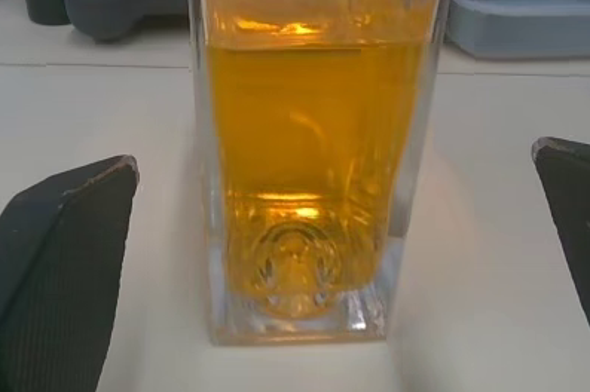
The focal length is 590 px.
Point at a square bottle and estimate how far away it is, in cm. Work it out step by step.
Pixel: (314, 98)
Edge pixels: (194, 54), (440, 45)
Size in the image = √((440 - 194)² + (54 - 45)²) = 246 px
Physical size ≈ 5.3 cm
Depth = focal length · physical size / size in the image = 590 · 5.3 / 246 = 12.7 cm
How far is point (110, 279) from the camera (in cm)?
8.6
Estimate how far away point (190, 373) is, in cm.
15.3
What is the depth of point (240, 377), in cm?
15.2
